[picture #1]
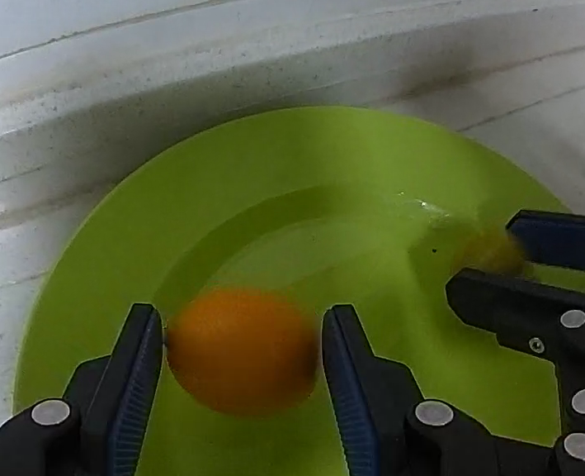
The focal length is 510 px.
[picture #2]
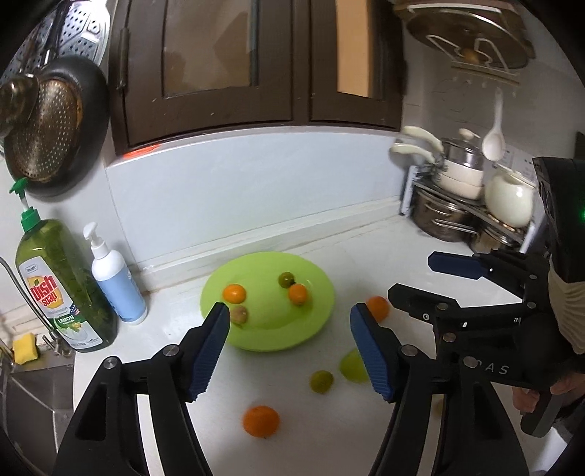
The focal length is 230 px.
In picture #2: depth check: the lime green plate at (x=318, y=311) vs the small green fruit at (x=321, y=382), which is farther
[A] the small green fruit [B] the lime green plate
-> [B] the lime green plate
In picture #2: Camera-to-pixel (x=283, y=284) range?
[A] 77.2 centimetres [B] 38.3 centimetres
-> [B] 38.3 centimetres
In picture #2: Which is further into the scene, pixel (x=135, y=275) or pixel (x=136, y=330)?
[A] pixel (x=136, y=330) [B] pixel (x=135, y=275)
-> [B] pixel (x=135, y=275)
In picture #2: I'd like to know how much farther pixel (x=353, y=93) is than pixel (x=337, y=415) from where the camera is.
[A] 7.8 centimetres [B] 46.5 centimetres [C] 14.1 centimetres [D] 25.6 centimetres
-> [D] 25.6 centimetres
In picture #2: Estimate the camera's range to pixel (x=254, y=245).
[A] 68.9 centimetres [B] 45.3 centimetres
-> [B] 45.3 centimetres
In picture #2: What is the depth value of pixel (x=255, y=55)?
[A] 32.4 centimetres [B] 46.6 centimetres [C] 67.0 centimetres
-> [A] 32.4 centimetres
